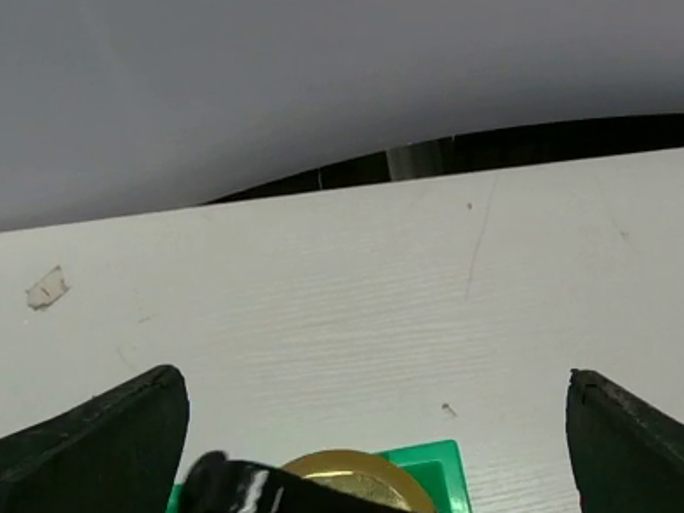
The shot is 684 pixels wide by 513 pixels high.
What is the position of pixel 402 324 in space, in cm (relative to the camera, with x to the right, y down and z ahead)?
(3.8, 4.2, 42.2)

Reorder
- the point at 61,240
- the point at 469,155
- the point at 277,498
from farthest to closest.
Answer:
1. the point at 469,155
2. the point at 61,240
3. the point at 277,498

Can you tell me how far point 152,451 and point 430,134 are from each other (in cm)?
41.6

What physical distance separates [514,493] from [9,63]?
366mm

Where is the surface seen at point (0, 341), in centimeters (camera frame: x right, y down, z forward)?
(-21.0, 5.3, 43.4)

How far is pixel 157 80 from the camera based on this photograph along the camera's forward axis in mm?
425

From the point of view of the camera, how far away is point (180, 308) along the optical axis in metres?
0.438

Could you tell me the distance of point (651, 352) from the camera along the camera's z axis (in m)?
0.401

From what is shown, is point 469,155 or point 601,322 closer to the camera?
point 601,322

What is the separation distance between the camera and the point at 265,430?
39.2cm

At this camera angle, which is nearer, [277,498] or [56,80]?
[277,498]

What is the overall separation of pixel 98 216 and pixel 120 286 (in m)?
0.076

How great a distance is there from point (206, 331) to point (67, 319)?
8.9cm

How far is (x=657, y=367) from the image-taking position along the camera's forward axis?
39.5 cm

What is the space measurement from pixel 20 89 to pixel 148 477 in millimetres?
346

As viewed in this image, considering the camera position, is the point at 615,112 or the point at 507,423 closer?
the point at 507,423

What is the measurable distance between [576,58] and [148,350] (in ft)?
1.114

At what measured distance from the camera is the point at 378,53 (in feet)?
1.433

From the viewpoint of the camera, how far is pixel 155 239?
0.468 metres

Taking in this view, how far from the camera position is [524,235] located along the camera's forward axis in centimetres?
45.0

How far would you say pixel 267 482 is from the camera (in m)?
0.077

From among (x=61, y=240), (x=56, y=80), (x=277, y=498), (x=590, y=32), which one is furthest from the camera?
(x=61, y=240)

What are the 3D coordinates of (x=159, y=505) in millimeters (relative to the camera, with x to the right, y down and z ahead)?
(-36, 49, 133)
